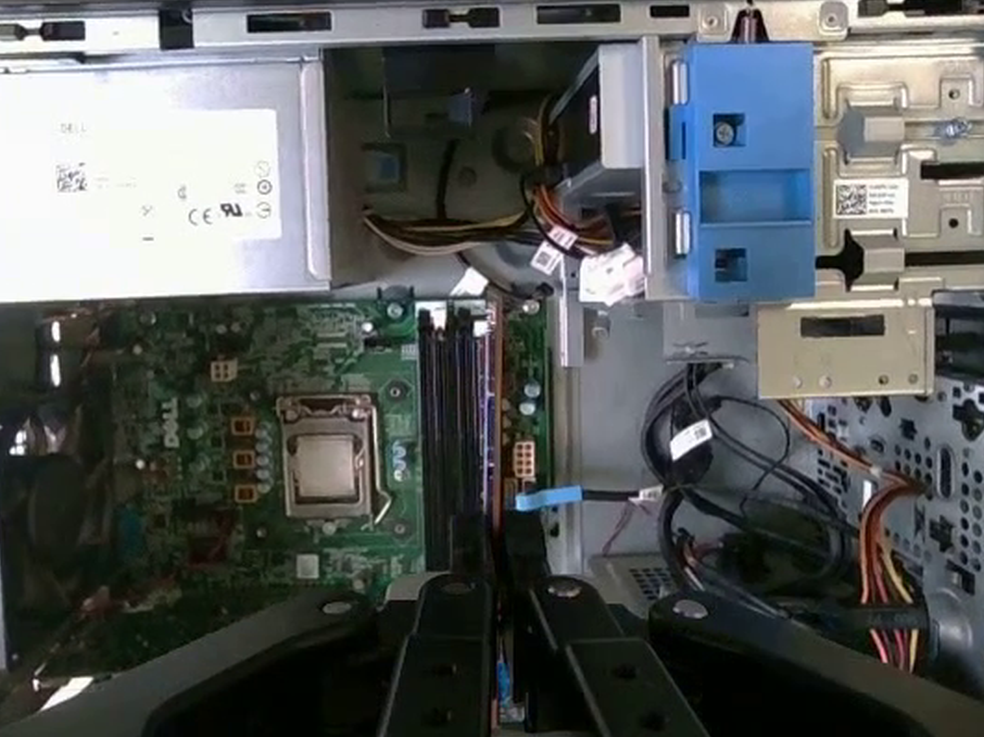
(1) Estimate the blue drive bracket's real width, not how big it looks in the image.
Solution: Approximately 0.045 metres.
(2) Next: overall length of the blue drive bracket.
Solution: Approximately 0.081 metres.
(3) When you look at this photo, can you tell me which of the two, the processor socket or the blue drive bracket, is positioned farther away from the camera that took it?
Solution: The processor socket.
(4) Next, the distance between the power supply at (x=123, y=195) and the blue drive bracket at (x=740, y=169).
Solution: Approximately 0.202 metres.
